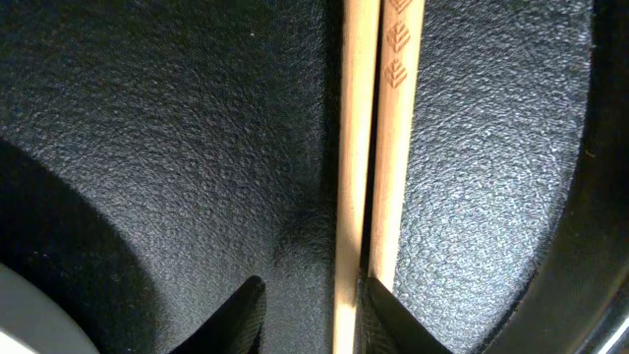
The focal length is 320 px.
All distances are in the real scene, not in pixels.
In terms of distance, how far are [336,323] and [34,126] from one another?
0.332 feet

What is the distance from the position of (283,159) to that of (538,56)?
65 mm

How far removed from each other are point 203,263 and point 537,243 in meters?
0.104

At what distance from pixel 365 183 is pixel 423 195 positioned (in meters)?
0.020

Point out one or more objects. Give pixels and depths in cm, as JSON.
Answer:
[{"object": "chopsticks", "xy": [378, 147], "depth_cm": 7.8}, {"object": "large round black tray", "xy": [178, 129], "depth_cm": 8.0}]

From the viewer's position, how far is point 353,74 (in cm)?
6.9

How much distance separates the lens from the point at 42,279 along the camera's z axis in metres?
0.102

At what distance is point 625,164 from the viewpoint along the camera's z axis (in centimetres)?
7.9

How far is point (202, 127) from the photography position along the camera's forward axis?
8.0 cm

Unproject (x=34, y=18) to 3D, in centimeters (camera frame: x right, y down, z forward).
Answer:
(-6.0, -3.4, 6.9)

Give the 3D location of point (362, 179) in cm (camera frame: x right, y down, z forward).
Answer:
(1.3, 0.1, 8.0)

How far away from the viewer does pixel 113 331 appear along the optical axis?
11.4 cm

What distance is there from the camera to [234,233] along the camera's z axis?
0.095 m

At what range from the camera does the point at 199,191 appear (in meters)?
0.089

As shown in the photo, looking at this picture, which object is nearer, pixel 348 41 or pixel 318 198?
pixel 348 41

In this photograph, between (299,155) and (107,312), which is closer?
(299,155)

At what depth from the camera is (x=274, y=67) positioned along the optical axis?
74mm
